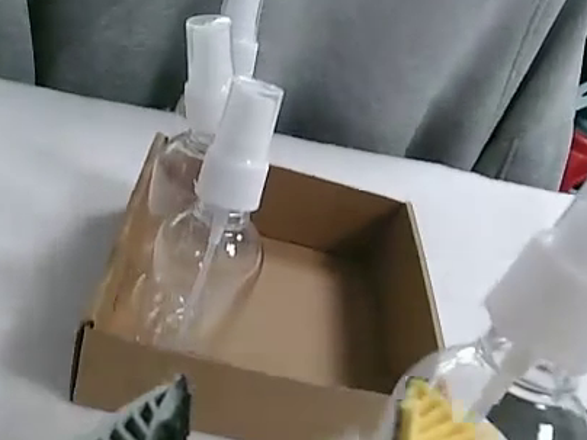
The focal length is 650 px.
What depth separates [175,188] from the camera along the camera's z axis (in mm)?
293

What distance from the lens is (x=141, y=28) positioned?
1.582 feet

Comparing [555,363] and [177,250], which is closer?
[555,363]

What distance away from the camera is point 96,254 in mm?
339

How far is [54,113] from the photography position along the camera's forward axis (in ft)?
1.417

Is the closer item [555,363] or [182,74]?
[555,363]

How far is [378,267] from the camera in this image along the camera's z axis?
1.268 feet

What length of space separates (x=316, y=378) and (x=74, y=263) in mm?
135

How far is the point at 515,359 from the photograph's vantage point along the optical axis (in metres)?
0.123

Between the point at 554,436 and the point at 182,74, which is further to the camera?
the point at 182,74

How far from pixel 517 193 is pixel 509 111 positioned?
3.55 inches

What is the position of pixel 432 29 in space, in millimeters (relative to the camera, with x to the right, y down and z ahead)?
(102, -140, 507)

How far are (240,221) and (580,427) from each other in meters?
0.143

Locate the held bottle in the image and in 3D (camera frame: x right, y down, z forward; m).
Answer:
[532, 407], at (0.043, 0.034, 0.119)

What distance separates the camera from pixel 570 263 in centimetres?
12.1

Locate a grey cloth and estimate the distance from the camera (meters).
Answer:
(359,12), 0.486 meters

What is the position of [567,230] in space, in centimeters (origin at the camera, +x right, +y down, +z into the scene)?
(5.0, 0.2, 12.4)

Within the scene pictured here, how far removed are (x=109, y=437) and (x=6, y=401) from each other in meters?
0.186

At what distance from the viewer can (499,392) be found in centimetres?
12.0
